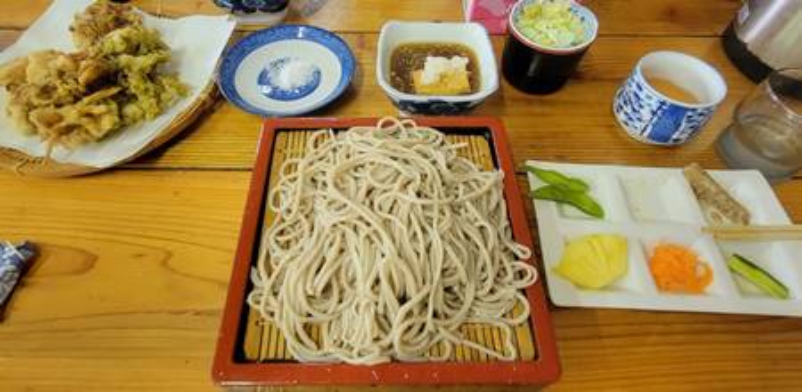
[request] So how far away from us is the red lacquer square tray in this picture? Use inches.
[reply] 14.1 inches, roughly.
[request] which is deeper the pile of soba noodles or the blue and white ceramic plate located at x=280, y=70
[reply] Looks like the blue and white ceramic plate.
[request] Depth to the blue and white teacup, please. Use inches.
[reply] That's 19.9 inches.
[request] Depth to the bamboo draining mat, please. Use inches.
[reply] Roughly 15.0 inches.
